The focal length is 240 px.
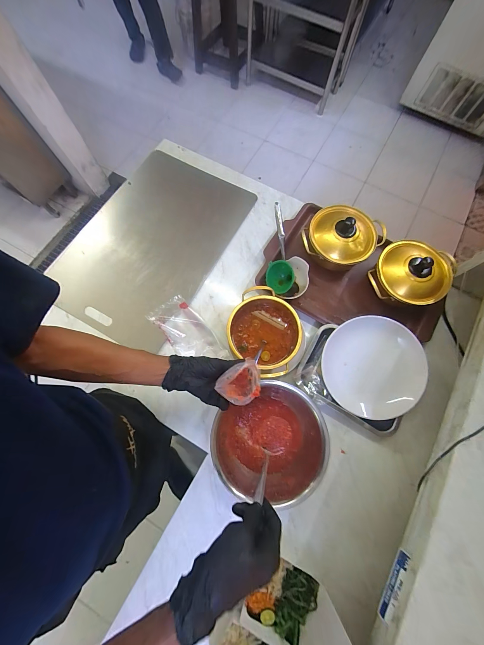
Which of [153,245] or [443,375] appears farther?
[153,245]

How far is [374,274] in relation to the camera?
2.031ft

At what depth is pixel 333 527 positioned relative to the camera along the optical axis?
53.7cm

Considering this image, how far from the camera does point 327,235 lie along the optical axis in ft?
2.116

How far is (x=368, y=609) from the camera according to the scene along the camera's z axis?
1.496 ft

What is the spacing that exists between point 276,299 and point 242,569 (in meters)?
0.471

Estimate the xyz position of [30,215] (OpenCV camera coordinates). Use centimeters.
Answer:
(-131.6, -66.6, 151.6)

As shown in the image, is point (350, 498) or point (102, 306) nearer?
point (350, 498)

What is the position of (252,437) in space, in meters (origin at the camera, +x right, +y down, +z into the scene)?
(0.025, 0.275, 0.582)

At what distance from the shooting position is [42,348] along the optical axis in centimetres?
35.8

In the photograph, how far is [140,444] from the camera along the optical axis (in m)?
0.500

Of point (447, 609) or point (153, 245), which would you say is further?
point (153, 245)

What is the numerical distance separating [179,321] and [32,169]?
158.6 cm

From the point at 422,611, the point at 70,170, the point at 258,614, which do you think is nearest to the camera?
the point at 422,611

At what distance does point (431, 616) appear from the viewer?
334 millimetres

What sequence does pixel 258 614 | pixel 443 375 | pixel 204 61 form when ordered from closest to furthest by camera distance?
pixel 258 614
pixel 443 375
pixel 204 61

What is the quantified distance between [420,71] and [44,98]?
213.3cm

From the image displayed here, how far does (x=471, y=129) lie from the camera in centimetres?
162.4

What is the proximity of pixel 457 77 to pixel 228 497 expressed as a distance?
2468 mm

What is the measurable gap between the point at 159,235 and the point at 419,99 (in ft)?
6.737

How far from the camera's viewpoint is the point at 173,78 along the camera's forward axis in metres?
2.052

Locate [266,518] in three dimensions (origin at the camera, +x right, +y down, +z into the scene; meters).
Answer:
(0.032, 0.261, 0.325)

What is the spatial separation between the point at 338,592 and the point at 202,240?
87.4 cm
